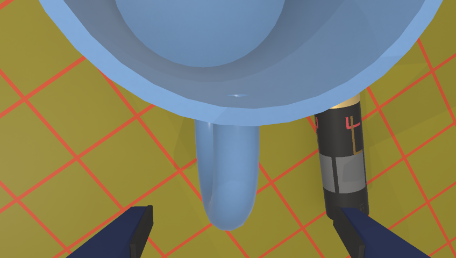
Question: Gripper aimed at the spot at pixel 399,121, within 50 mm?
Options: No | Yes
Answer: No

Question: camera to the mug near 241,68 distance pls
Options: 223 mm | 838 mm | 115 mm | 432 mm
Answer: 115 mm

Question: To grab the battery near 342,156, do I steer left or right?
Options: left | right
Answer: right

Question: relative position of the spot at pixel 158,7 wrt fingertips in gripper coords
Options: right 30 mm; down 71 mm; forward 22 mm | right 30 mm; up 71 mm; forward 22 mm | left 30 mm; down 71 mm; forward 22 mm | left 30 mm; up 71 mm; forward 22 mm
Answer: left 30 mm; up 71 mm; forward 22 mm

